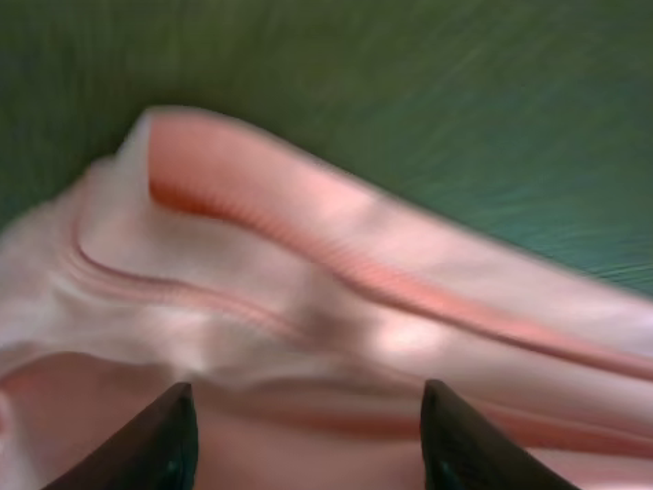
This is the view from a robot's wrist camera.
how far away is the pink fabric at pixel <220, 269> from the camera in this shot
(in m) Number only.
Answer: 0.092
Relative to the gripper's current aim, how far over and up or down is the pink fabric at pixel <220, 269> in m? Number only. Use signs: + is right and up.
Answer: [-0.018, 0.028]
